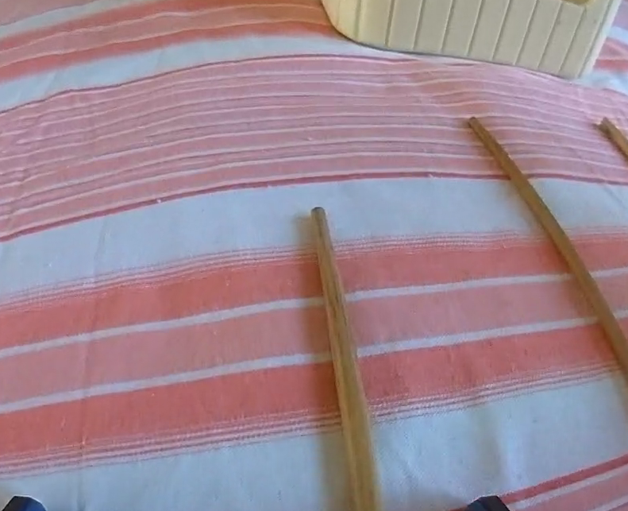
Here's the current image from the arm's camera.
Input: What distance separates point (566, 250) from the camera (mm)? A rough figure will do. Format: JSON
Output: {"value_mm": 158}
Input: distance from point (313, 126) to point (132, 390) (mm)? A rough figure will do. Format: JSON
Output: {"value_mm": 116}
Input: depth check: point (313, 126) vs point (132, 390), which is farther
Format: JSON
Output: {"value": "point (313, 126)"}
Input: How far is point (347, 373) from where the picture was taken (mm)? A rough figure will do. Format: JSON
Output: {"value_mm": 122}
